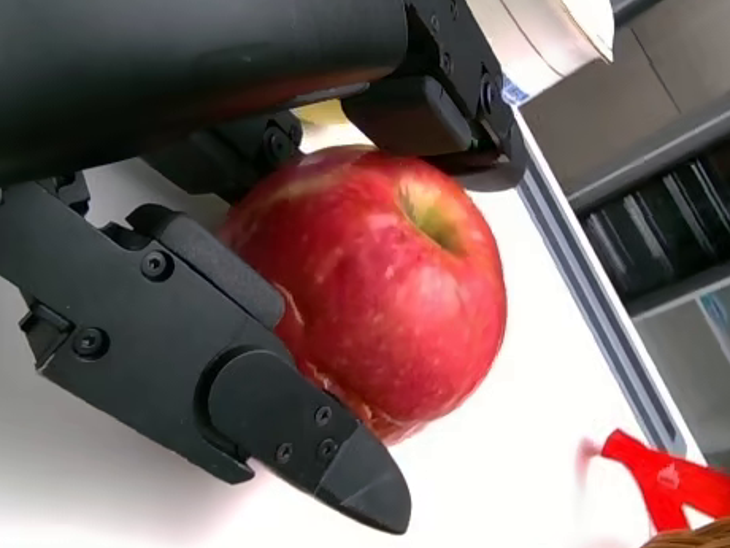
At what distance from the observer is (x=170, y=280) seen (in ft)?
0.298

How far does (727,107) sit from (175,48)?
3.751 m

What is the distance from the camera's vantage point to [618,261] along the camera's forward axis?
12.029 feet

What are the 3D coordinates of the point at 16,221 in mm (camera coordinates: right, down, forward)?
(-42, -6, 77)

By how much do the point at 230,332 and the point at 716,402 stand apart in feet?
12.846

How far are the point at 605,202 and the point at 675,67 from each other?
841 mm

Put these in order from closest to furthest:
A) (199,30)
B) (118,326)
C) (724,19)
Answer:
(199,30)
(118,326)
(724,19)

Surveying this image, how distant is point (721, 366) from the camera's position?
337.0 centimetres

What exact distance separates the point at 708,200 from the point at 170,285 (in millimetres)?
3840

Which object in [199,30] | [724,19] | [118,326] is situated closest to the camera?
[199,30]

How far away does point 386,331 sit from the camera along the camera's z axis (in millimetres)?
126

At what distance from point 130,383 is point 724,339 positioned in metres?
3.840

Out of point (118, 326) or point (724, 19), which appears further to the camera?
point (724, 19)

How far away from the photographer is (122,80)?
62 mm

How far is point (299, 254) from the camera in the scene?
12.8cm

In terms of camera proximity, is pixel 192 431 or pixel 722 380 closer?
pixel 192 431

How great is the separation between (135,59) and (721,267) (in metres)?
3.843

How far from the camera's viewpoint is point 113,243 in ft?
0.283

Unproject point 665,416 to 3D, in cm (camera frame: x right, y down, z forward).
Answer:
(23.1, 11.0, 47.5)

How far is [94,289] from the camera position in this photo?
84mm

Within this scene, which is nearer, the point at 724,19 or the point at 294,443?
the point at 294,443

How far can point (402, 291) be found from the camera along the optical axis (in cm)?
12.7

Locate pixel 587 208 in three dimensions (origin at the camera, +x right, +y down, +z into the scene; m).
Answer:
(1.342, -0.392, 3.705)
